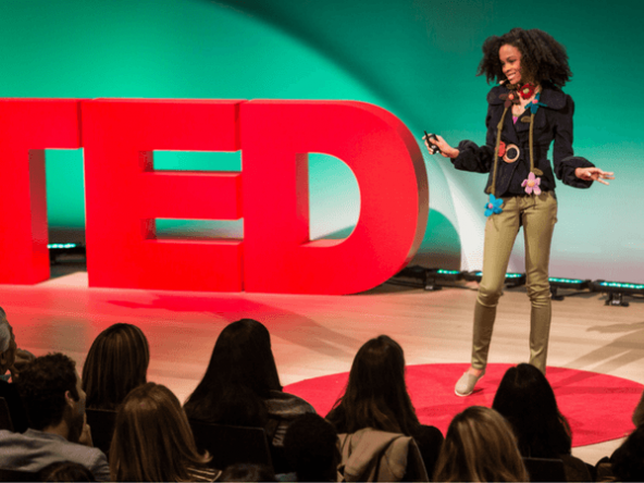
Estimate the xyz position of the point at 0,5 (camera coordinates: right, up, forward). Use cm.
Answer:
(-296, 217, 834)

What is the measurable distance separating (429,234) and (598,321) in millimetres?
1966

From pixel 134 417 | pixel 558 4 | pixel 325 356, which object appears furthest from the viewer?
pixel 558 4

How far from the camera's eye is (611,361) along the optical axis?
4.78m

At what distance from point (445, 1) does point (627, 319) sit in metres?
2.84

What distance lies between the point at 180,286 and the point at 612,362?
353 centimetres

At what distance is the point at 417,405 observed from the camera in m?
3.99

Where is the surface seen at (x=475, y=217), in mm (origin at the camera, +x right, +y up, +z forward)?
(1250, 199, 7218)

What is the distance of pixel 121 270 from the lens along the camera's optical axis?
7.13 metres

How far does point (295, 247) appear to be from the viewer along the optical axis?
683 centimetres

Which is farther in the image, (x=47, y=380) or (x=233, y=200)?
(x=233, y=200)

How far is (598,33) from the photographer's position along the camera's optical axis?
6563mm

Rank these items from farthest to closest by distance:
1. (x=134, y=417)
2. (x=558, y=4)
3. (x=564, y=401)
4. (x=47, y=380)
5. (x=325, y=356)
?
1. (x=558, y=4)
2. (x=325, y=356)
3. (x=564, y=401)
4. (x=47, y=380)
5. (x=134, y=417)

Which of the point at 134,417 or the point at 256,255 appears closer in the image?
the point at 134,417

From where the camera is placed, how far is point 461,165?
4173mm

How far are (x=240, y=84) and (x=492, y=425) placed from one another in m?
6.11

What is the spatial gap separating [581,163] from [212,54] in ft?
15.2

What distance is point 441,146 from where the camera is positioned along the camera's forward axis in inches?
163

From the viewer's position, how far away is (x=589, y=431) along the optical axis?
364 cm

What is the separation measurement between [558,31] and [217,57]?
2.91 m

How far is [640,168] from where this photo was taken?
21.5 feet

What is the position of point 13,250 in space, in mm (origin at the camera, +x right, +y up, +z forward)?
(-2473, -74, 7250)

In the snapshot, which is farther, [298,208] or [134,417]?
[298,208]
